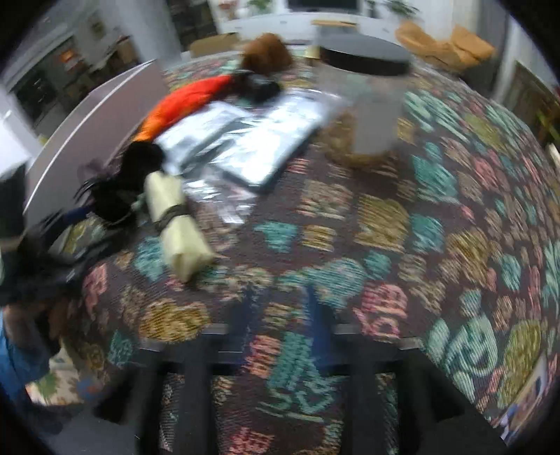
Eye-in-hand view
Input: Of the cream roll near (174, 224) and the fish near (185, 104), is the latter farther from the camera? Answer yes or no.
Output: Yes.
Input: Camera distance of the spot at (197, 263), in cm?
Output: ~17.4 cm.
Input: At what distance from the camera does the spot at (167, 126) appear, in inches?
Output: ~10.1 in.
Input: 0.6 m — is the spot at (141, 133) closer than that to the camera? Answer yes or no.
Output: Yes.
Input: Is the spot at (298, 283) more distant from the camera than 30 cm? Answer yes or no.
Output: No.
